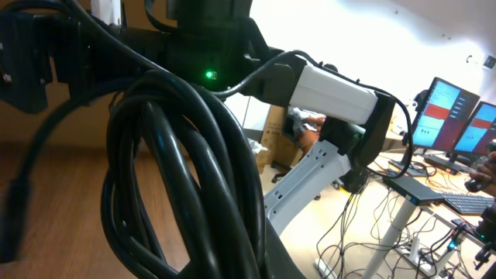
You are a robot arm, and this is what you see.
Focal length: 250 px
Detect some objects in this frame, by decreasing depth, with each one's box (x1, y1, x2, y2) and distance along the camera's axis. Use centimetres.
white power strip: [395, 248, 448, 279], 189.7 cm
black flat box: [424, 155, 463, 174], 175.2 cm
computer monitor: [454, 102, 496, 155], 166.3 cm
computer monitor: [391, 78, 479, 176], 147.1 cm
black keyboard: [441, 194, 494, 215], 130.2 cm
black flat box: [383, 175, 444, 206], 120.7 cm

